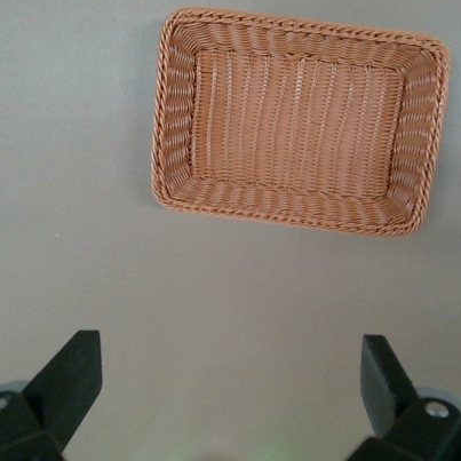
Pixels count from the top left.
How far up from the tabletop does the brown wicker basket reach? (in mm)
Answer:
~63mm
